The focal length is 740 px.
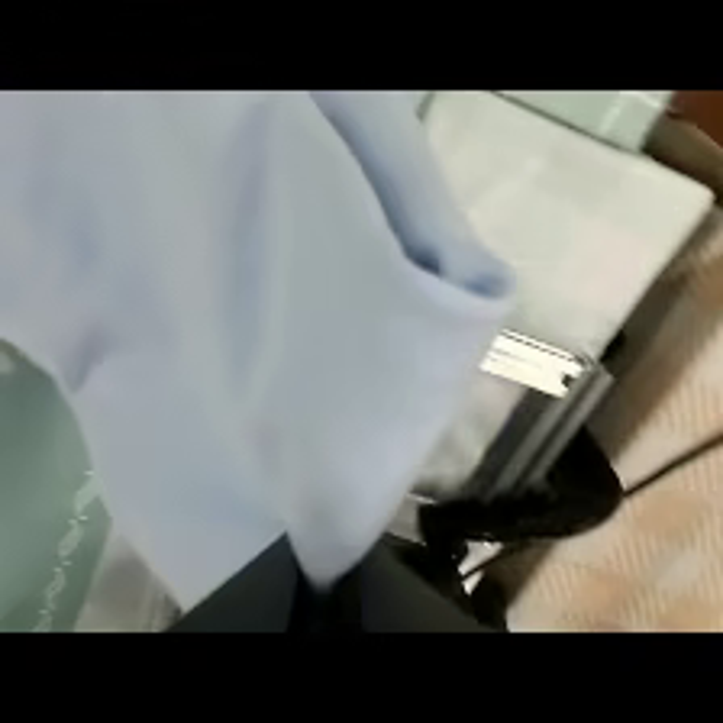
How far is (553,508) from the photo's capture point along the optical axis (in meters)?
0.472

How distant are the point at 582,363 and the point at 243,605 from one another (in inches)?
13.33

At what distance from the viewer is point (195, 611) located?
0.138 m

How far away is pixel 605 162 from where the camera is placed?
14.96 inches

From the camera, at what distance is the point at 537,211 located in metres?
0.388

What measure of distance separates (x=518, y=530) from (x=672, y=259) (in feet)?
0.613

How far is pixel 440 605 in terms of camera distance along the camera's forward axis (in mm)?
145

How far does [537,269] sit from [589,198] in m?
0.044

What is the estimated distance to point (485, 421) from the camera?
441mm

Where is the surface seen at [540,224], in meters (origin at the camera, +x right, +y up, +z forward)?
(0.120, 0.094, 0.391)

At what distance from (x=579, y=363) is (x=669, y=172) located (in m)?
0.110

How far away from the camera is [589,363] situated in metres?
0.428

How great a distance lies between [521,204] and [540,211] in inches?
0.45

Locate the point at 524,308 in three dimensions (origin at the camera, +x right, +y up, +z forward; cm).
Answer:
(11.7, 5.2, 41.0)

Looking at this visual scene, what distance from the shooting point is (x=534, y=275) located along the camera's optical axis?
1.321ft

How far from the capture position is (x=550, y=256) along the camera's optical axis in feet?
1.308

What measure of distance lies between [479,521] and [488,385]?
0.317 feet

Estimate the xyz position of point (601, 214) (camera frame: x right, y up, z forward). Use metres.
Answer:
(0.152, 0.099, 0.391)
